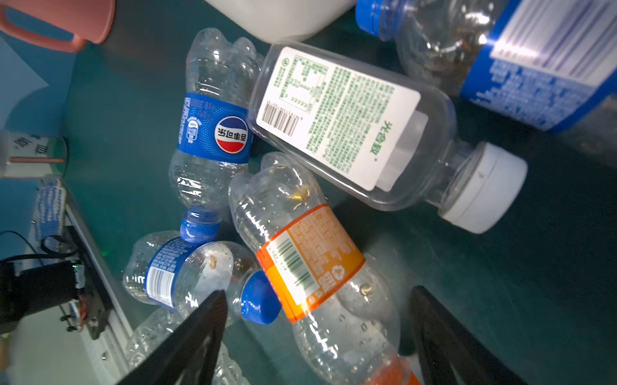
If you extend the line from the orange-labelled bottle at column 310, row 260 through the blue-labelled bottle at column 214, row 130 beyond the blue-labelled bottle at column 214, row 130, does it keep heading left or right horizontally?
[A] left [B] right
A
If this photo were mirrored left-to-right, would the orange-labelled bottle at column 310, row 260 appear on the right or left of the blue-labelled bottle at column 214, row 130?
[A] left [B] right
A
